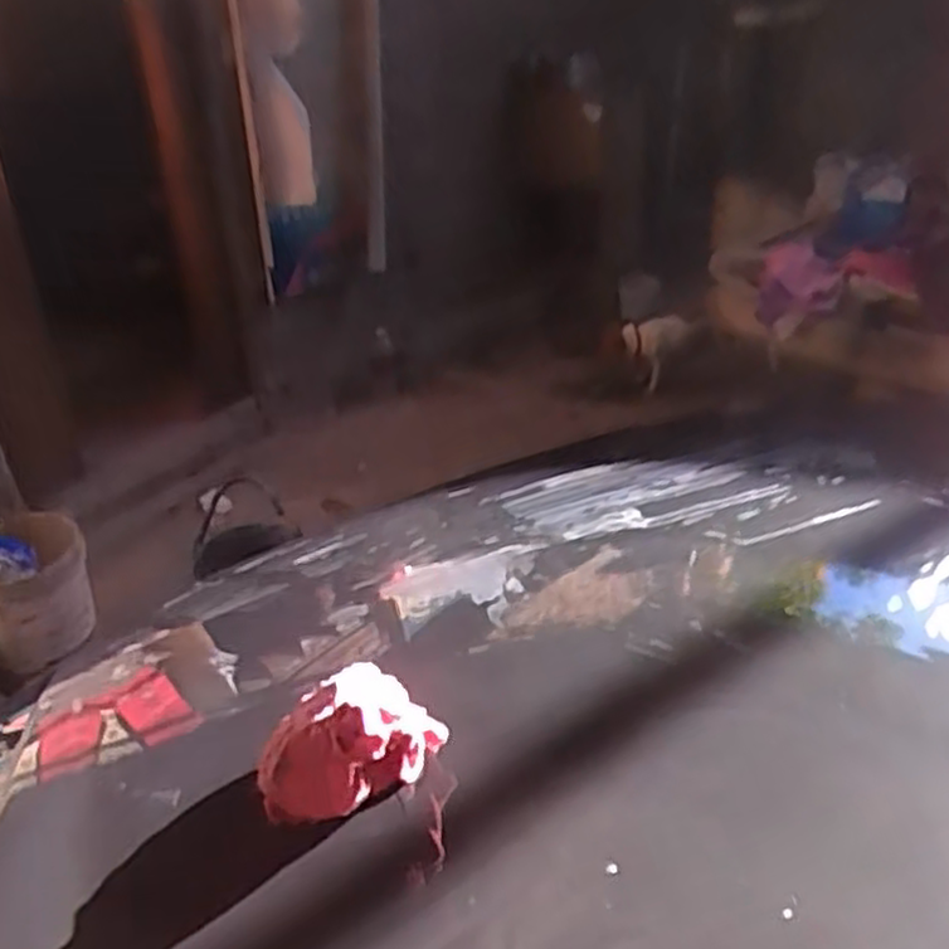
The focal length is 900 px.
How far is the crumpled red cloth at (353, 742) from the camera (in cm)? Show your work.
Endpoints: (399, 681), (269, 819)
Physical span ≈ 12.1 cm
Span in the image = sqrt((399 - 269)^2 + (819 - 681)^2) = 190 px
Depth = focal length * physical span / span in the image = 900 * 12.1 / 190 = 57.3 cm
